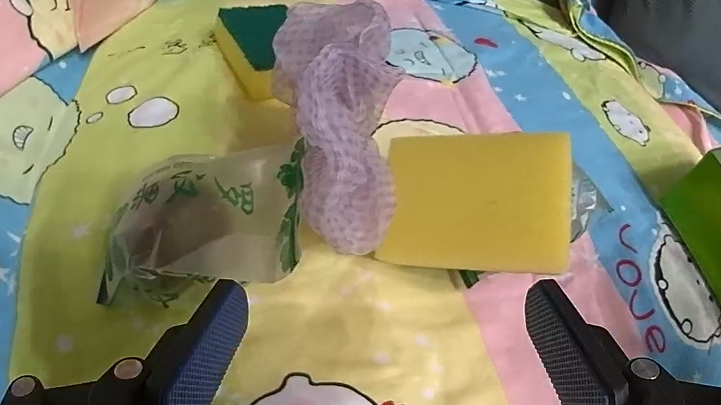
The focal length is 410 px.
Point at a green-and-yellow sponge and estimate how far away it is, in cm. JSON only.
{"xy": [244, 33], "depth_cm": 27.8}
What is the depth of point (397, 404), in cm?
16.5
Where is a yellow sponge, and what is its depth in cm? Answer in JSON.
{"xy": [479, 202], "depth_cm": 18.1}
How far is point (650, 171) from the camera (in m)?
0.356
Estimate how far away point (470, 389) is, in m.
0.178
